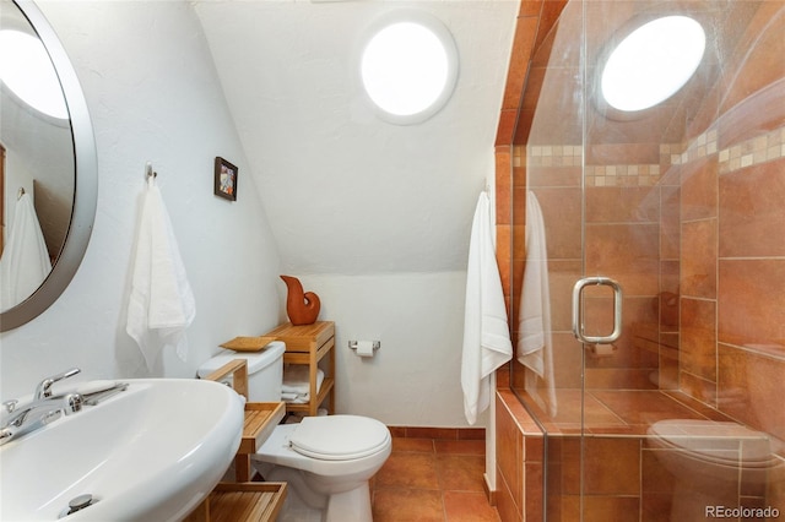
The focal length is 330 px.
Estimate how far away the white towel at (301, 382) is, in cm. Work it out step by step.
Opposite edges: (283, 379), (323, 379)
Physical size ~ 21.9 cm
Size in the image = 323 - 283 = 40 px
Distance = focal length * physical size / size in the image = 330 * 21.9 / 40 = 180.7 cm
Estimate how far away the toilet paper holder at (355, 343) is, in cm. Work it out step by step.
Opposite edges: (347, 345), (381, 345)
Physical size ~ 22.1 cm
Size in the image = 381 - 347 = 34 px
Distance = focal length * physical size / size in the image = 330 * 22.1 / 34 = 214.5 cm
